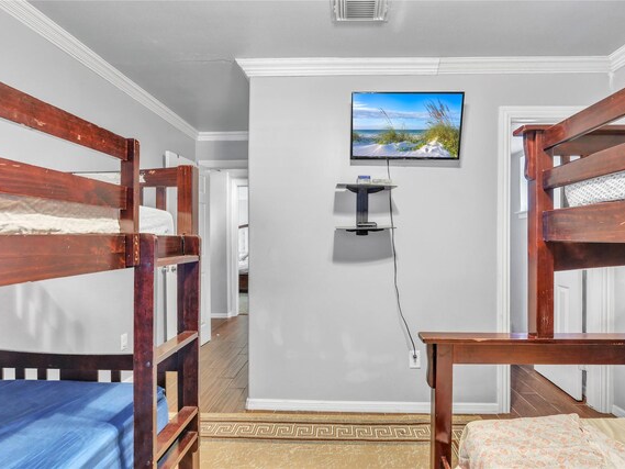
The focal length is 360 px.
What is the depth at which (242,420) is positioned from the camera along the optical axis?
7.74ft

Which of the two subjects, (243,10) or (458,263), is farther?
(458,263)

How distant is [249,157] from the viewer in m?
2.55

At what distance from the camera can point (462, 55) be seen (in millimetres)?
2350

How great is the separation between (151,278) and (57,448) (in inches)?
19.4

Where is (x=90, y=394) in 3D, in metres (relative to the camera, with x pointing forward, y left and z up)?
(1.30, 0.79, -0.57)

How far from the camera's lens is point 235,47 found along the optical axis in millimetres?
2318

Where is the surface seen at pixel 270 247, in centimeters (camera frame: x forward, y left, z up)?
(253, 29, -9)

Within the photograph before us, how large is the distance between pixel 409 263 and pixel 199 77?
6.89 ft

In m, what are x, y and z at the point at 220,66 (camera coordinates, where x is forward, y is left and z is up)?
(2.58, 0.65, 1.20)

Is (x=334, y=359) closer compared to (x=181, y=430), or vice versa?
(x=181, y=430)

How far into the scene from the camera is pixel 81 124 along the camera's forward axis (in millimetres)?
937

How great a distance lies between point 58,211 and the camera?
35.7 inches

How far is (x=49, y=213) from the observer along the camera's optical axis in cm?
88

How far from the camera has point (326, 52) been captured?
7.71 ft

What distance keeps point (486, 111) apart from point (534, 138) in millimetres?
1364

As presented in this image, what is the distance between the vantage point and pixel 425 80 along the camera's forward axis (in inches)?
96.1

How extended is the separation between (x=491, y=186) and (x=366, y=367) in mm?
1518

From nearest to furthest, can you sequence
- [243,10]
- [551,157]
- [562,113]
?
1. [551,157]
2. [243,10]
3. [562,113]

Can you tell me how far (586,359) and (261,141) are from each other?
2.14 m

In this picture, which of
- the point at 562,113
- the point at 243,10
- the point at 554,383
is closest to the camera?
the point at 243,10

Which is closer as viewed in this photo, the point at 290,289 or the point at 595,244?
the point at 595,244

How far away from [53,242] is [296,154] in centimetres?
183
